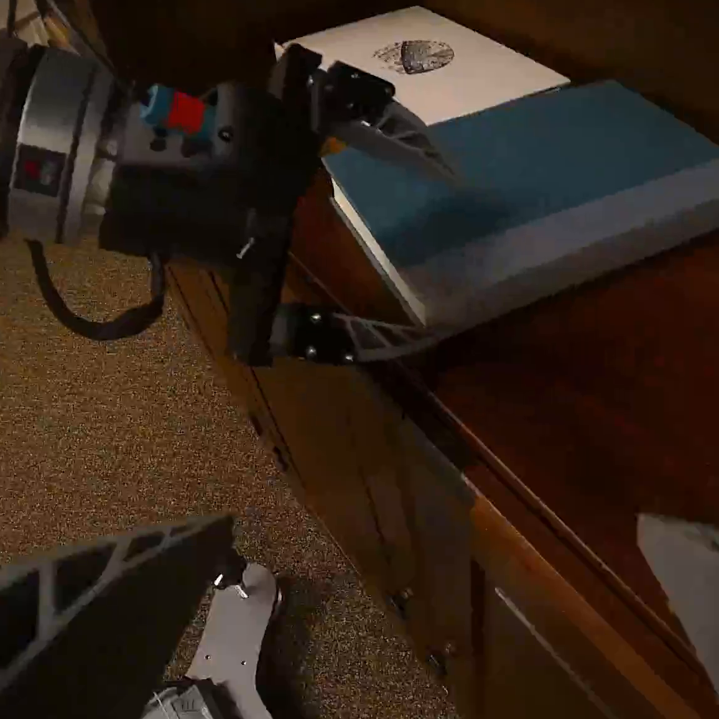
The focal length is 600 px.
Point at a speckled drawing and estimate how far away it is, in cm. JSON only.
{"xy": [403, 55], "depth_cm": 51.2}
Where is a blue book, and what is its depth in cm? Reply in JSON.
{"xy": [586, 180], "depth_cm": 36.5}
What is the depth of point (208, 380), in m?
1.337
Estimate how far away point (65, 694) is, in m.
0.065
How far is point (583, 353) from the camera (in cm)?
31.8
